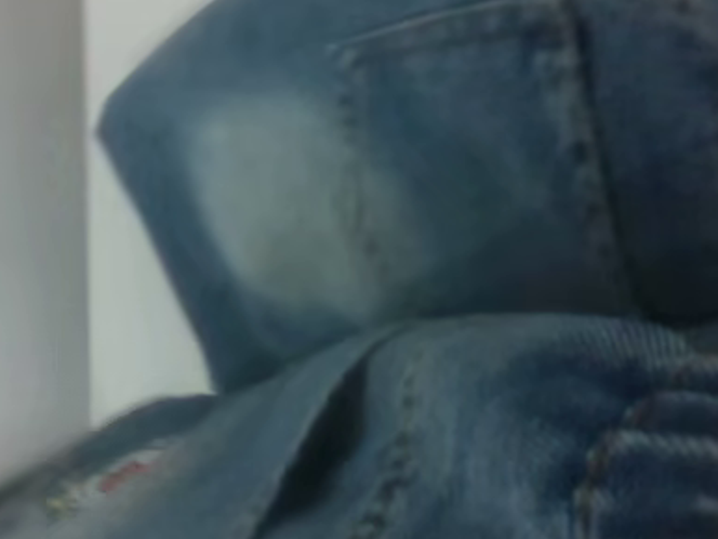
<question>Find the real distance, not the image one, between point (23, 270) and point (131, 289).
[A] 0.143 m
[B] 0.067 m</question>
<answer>A</answer>
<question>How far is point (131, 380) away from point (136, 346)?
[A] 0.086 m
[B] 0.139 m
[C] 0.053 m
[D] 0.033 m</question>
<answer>C</answer>
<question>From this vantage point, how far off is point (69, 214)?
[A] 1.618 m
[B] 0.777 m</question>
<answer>B</answer>
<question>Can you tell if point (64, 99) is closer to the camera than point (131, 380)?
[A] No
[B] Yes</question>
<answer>B</answer>
